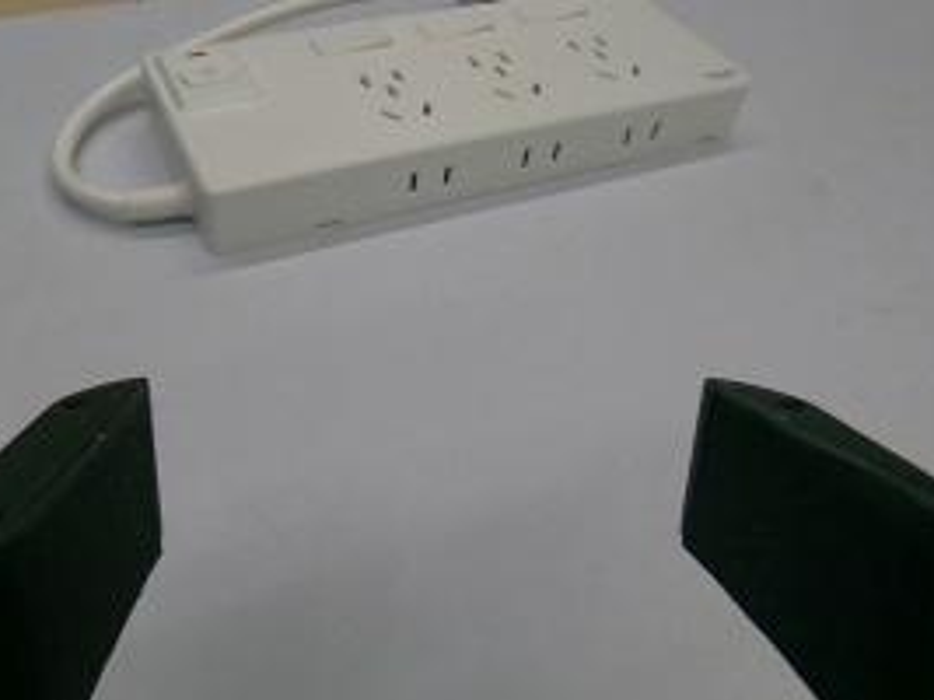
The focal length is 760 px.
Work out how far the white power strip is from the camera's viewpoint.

24.4 cm

